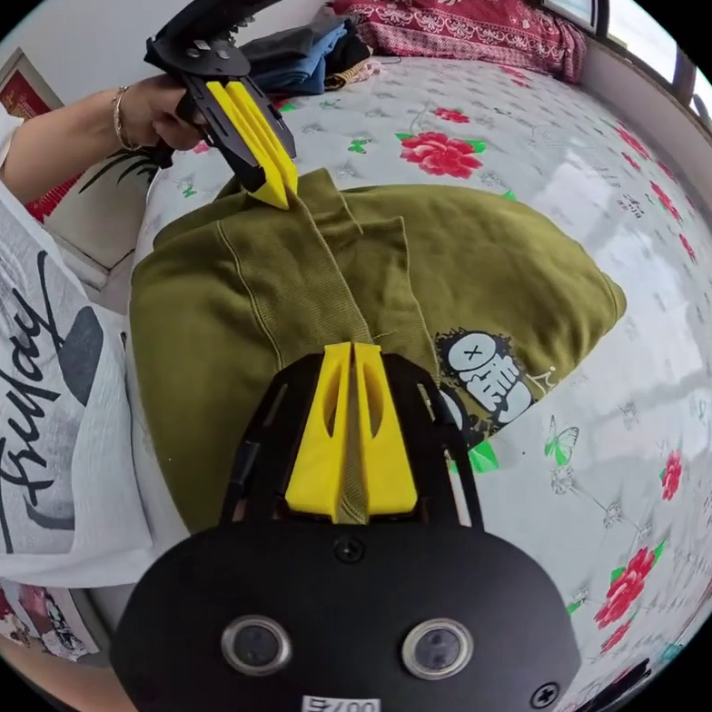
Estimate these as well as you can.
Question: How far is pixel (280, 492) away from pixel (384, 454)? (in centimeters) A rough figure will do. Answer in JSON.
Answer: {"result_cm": 3}

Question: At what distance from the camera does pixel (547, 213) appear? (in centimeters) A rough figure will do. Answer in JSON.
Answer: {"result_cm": 25}

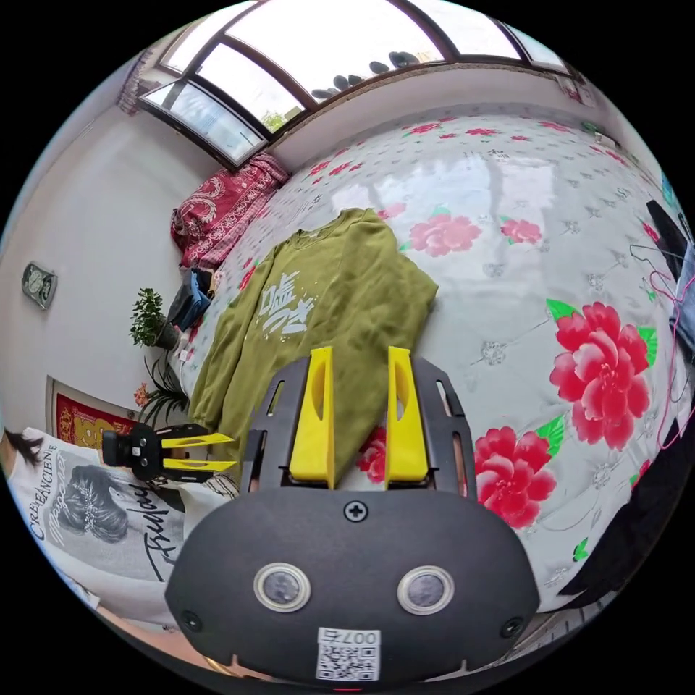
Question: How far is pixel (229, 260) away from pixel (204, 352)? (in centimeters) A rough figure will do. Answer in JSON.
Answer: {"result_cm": 67}

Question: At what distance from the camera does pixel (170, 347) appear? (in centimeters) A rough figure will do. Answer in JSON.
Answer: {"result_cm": 99}

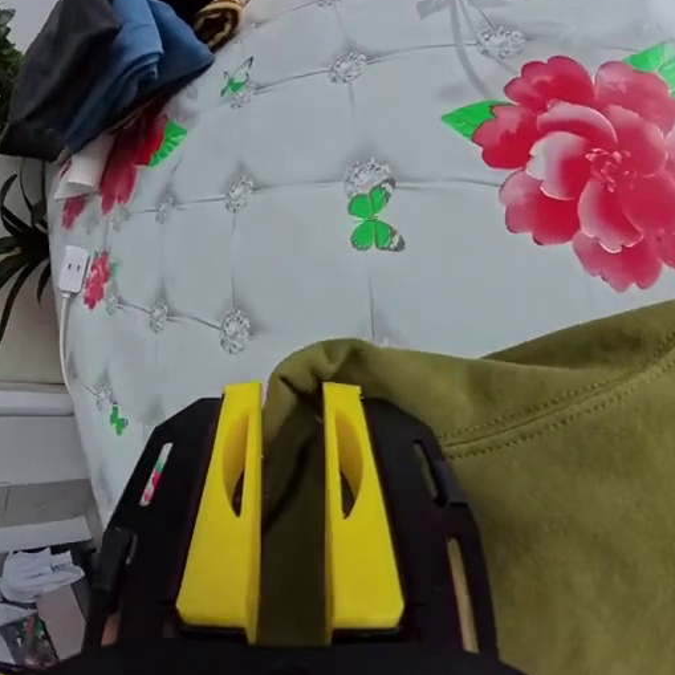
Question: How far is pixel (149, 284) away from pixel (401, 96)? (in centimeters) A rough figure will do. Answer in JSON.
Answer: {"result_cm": 25}

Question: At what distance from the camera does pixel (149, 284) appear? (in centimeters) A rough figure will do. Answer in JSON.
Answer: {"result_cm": 31}

